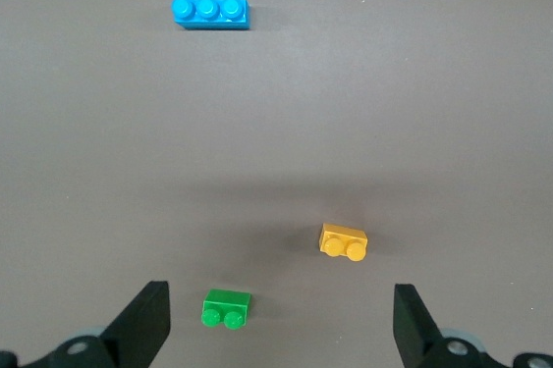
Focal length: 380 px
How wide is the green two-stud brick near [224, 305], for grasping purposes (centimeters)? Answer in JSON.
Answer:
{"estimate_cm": 6.1}
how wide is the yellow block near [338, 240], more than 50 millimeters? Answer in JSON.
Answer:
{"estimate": false}
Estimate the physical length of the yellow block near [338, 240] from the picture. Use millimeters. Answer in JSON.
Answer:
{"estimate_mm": 63}
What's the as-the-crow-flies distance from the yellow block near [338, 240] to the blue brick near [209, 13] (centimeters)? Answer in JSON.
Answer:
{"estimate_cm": 34.5}
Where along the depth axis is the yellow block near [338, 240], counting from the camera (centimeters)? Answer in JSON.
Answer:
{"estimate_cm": 52.4}
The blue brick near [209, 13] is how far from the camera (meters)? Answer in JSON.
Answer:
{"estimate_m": 0.480}
